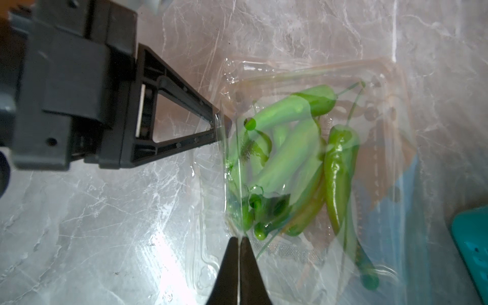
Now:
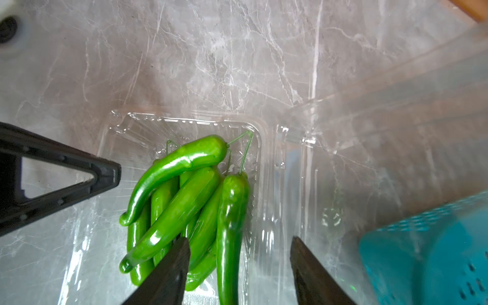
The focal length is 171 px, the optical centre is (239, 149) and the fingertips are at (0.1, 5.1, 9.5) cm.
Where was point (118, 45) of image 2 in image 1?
[194, 21]
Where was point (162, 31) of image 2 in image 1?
[238, 11]
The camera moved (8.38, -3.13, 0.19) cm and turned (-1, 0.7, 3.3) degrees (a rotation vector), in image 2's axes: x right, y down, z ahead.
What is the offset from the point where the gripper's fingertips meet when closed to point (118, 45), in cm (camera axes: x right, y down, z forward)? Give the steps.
In image 1: (194, 21)
Lens distortion: small
Without the rotation = (194, 21) rotated by (1, -0.7, -3.3) degrees = (184, 19)
Parallax in x = 184 - 118 = 66 px
Pixels from centre = 184 - 239 = -55 px
Depth = (focal length · move right - pixels from centre · move ahead) / parallax = (171 · 8.38 - (-55) · 0.19) / 66 = (1432.98 - (-10.45)) / 66 = 1443.43 / 66 = 21.9 cm
Right of the camera ≈ -15.5 cm
Down from the camera ≈ -12.5 cm
Offset = (right, down, depth) - fingertips = (-15.5, -12.5, 21.9) - (0.1, 5.1, 9.5) = (-15.6, -17.6, 12.4) cm
Is that point where the fingertips would close? no
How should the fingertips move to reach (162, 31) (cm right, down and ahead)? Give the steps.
In image 1: (238, 11)
Lens distortion: small
Without the rotation = (238, 11) rotated by (1, -0.7, -3.3) degrees = (228, 6)
Parallax in x = 228 - 162 = 66 px
Pixels from centre = 228 - 239 = -11 px
Depth = (focal length · move right - pixels from centre · move ahead) / parallax = (171 · 8.38 - (-11) · 0.19) / 66 = (1432.98 - (-2.09)) / 66 = 1435.07 / 66 = 21.7 cm
Right of the camera ≈ -9.7 cm
Down from the camera ≈ -14.0 cm
Offset = (right, down, depth) - fingertips = (-9.7, -14.0, 21.7) - (0.1, 5.1, 9.5) = (-9.8, -19.1, 12.2) cm
Is that point where the fingertips would close? no
